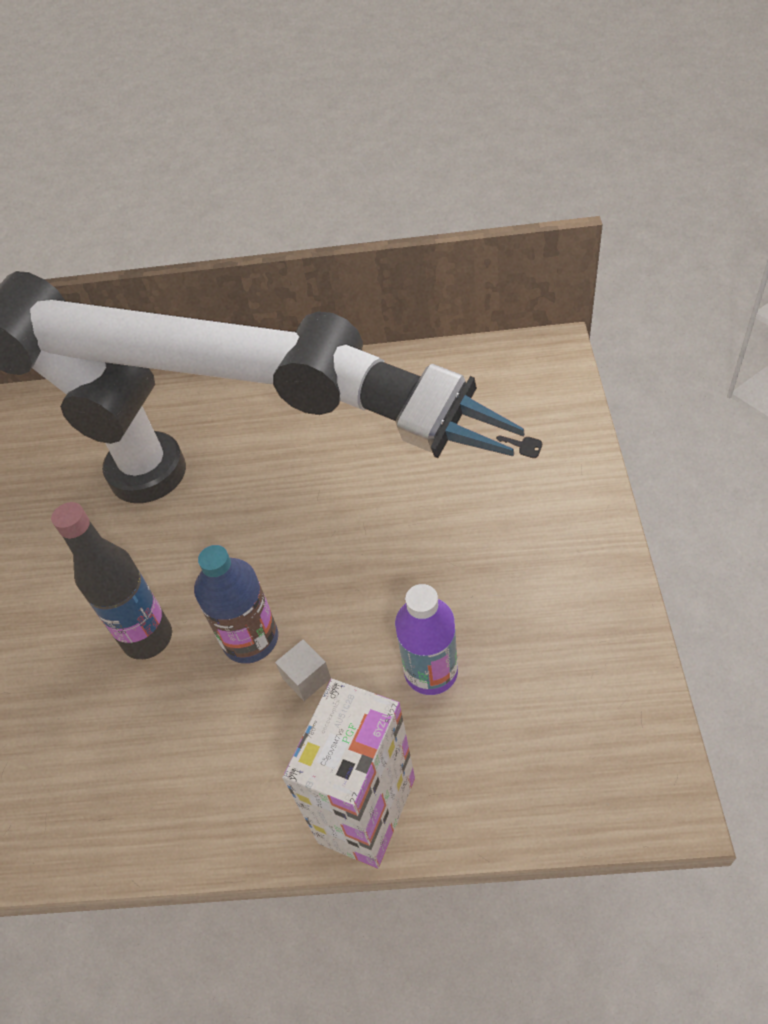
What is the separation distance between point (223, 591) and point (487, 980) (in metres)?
0.849

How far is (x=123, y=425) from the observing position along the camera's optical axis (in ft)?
3.242

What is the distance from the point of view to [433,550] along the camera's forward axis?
1011 millimetres

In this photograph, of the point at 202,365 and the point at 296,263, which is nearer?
the point at 202,365

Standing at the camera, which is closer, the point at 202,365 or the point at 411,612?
the point at 411,612

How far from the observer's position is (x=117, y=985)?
1.356 metres

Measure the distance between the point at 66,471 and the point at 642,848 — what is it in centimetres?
84.6

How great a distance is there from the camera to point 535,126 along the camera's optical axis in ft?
9.175

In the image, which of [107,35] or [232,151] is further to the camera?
[107,35]

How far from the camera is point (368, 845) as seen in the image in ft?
2.423

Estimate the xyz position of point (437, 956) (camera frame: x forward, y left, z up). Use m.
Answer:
(1.334, -0.084, -0.696)

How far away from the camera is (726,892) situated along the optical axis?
134.7 cm

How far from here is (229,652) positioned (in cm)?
93.1

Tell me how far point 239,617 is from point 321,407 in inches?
9.87

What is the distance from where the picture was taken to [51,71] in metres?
3.433

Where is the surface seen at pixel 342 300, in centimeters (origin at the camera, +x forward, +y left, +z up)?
(118.2, 5.8, 29.4)

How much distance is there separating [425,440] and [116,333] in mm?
359
